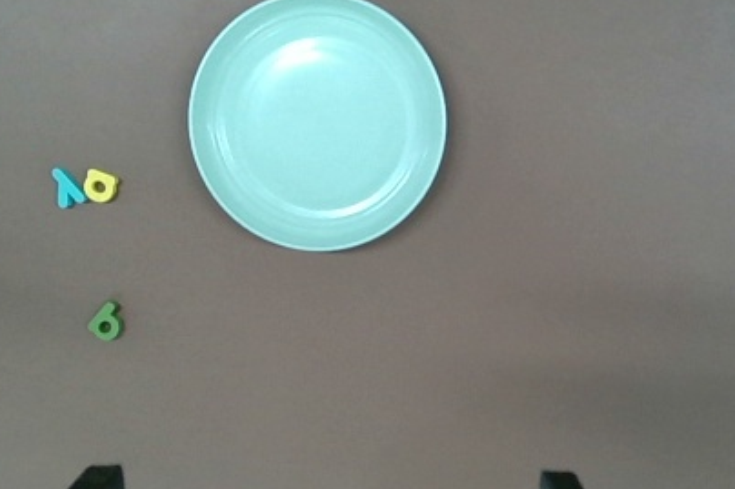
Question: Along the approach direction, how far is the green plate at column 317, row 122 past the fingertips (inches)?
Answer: 16.2

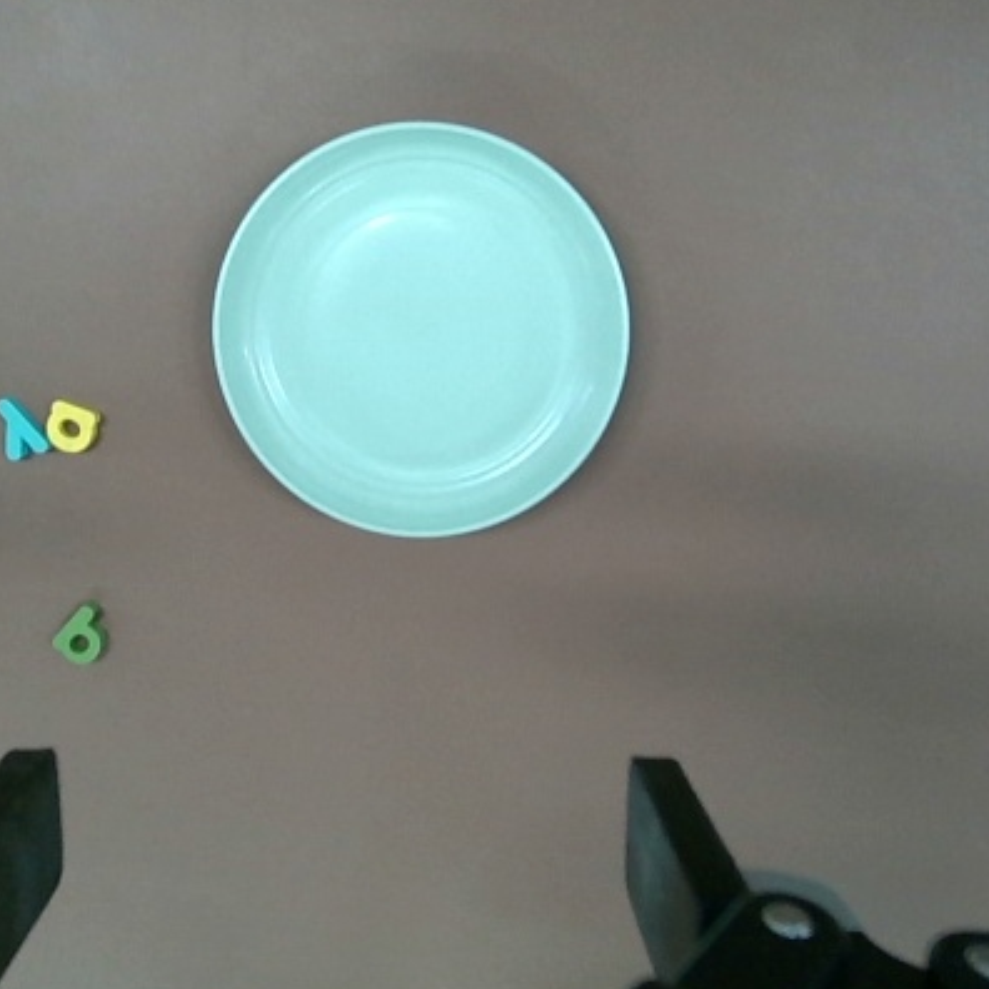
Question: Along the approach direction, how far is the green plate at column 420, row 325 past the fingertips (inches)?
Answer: 12.9

